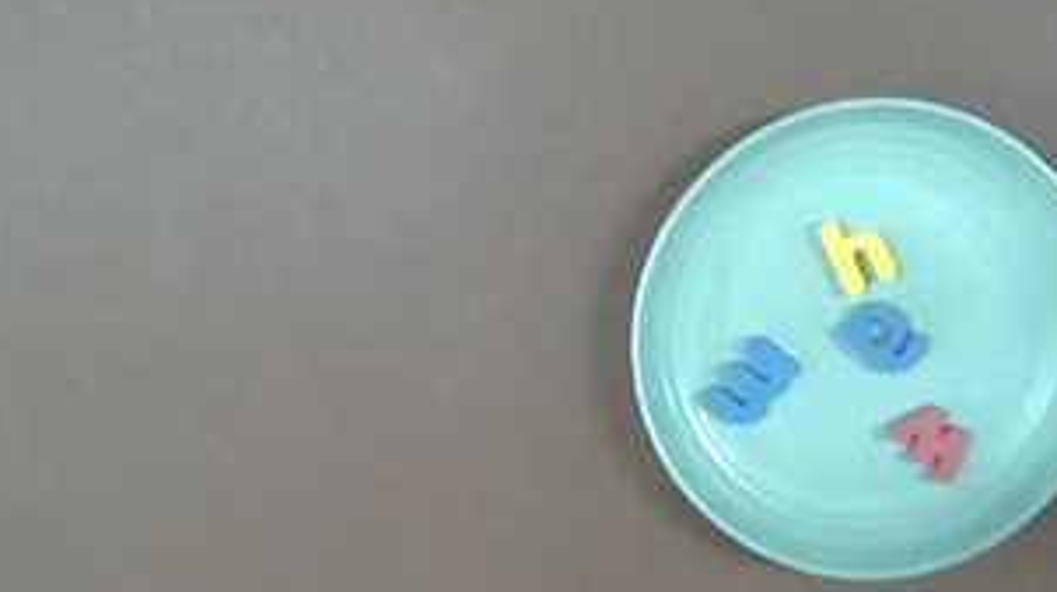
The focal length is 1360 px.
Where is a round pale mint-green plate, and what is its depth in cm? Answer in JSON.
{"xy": [1006, 299], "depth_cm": 57.4}
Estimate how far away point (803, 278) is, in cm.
57.6
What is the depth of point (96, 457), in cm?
60.6
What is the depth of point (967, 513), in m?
0.582
